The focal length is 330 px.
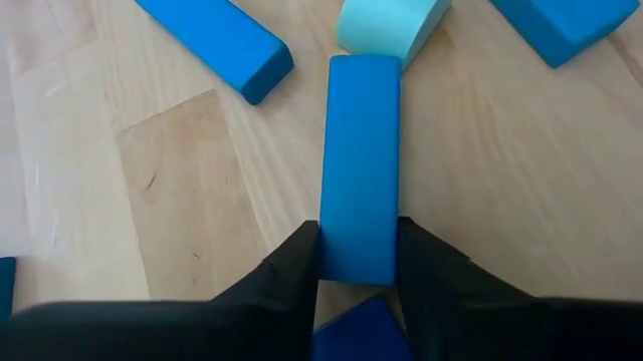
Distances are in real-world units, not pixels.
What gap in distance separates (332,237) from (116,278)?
0.270 feet

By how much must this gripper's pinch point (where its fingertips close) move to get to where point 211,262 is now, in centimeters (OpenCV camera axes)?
(-4.9, 0.8, 0.3)

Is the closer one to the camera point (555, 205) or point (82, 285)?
point (555, 205)

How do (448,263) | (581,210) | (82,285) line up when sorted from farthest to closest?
(82,285) → (581,210) → (448,263)

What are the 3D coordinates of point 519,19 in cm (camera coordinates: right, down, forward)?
(6.5, -5.5, 10.7)

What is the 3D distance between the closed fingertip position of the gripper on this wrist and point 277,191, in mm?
31

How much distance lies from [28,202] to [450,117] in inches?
6.51

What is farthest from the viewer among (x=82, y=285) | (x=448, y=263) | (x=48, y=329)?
(x=82, y=285)

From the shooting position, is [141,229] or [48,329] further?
[141,229]

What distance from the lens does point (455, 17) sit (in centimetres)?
11.4

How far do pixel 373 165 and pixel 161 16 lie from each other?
98mm

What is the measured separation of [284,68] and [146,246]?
0.269 ft

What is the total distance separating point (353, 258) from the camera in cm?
9.8

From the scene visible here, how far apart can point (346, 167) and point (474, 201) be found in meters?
0.04

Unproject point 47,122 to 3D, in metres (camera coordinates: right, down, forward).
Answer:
(-0.116, -0.026, 0.135)

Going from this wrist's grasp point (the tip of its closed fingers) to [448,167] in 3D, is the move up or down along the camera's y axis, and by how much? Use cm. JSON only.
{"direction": "up", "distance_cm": 2.4}

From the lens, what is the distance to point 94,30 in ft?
0.46

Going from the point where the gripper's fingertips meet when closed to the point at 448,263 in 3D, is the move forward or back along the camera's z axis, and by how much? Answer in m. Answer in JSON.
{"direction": "back", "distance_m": 0.036}

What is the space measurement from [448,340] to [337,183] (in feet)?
0.17

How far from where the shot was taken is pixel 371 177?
10.2cm

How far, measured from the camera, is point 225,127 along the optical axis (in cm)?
12.1

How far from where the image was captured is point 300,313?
66 millimetres

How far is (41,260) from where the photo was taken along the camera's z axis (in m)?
0.12

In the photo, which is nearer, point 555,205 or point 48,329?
point 48,329

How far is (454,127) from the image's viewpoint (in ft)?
0.35

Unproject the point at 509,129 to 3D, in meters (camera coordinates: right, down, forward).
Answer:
(0.060, -0.017, 0.104)

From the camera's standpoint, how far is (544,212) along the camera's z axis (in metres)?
0.10
